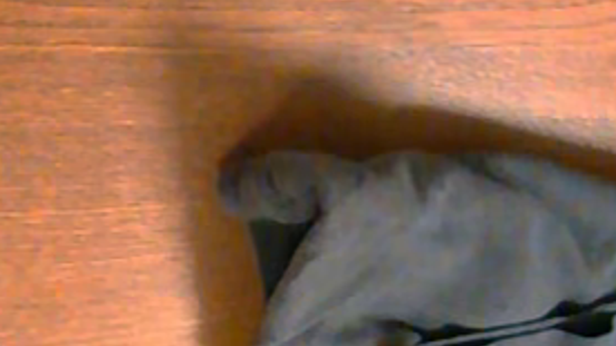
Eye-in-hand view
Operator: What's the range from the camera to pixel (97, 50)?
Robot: About 8.7 in.
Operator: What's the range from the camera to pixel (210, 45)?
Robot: About 9.2 in.
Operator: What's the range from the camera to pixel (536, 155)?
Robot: About 11.6 in.
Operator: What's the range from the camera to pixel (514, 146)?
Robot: About 11.4 in.
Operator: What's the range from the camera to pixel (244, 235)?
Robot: About 10.2 in.
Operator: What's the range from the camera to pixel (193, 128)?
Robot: About 9.5 in.
